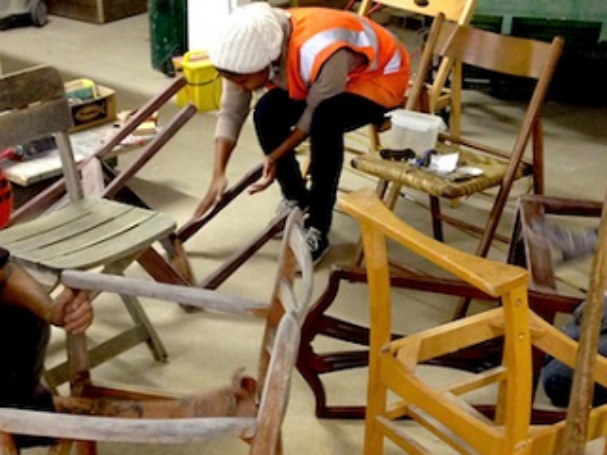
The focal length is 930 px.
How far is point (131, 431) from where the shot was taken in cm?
128

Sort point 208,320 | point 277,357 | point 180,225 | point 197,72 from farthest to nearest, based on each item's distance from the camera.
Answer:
point 197,72 > point 180,225 > point 208,320 > point 277,357

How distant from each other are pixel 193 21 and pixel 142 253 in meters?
2.53

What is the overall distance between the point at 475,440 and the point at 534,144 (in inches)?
61.6

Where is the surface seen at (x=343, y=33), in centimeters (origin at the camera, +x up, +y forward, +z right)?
(62, 294, 13)

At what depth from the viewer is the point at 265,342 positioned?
1627mm

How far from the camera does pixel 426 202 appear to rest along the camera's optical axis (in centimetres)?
375

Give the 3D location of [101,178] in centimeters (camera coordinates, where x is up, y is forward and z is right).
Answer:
(16, 291, -64)

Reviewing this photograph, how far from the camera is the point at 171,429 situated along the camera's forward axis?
129 centimetres

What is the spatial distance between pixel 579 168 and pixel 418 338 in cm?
244

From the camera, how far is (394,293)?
3.06m

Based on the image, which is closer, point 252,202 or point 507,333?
point 507,333

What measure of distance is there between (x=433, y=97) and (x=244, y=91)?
2.84 ft

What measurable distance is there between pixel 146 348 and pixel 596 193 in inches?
82.3

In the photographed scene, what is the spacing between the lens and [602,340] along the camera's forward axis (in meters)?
2.36

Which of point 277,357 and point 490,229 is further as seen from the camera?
point 490,229

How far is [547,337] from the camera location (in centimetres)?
186

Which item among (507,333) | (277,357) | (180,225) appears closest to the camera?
(277,357)

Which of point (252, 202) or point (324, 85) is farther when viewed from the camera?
point (252, 202)

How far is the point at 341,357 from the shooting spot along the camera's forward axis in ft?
7.76

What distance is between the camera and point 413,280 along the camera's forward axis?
2072mm

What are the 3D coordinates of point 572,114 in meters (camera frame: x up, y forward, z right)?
(0.58, 4.84, 1.38)

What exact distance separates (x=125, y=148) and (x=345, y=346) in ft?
4.39
